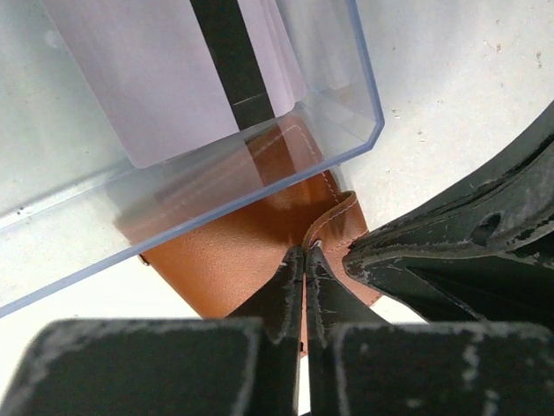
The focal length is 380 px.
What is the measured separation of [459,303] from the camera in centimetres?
11.1

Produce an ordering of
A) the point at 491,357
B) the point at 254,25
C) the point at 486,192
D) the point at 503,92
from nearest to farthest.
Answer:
the point at 491,357 < the point at 486,192 < the point at 254,25 < the point at 503,92

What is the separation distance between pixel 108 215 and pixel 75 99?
1.69 inches

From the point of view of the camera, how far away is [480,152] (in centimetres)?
18.2

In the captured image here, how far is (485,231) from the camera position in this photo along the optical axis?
0.08 m

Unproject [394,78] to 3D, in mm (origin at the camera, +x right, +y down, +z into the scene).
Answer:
(49, -54, 154)

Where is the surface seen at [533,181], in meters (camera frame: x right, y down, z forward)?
(0.052, -0.005, 0.072)

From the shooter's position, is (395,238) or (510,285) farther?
(395,238)

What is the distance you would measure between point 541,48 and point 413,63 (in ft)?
0.23

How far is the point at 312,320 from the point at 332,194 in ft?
0.28

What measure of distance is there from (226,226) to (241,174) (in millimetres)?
22

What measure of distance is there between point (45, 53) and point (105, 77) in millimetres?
26

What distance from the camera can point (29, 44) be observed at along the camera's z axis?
0.12m

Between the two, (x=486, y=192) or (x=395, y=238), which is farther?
(x=395, y=238)

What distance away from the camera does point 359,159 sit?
0.17 metres

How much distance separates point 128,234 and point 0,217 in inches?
1.61

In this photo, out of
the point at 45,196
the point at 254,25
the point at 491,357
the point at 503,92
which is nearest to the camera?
the point at 491,357

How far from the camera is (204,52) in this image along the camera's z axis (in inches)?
4.53

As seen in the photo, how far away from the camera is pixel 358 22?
0.14m

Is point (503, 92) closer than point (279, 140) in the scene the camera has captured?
No

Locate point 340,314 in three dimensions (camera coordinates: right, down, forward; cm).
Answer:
(1.4, 2.3, 8.3)

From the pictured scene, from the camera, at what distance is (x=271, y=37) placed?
0.12 meters

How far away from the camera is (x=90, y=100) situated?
0.426 feet
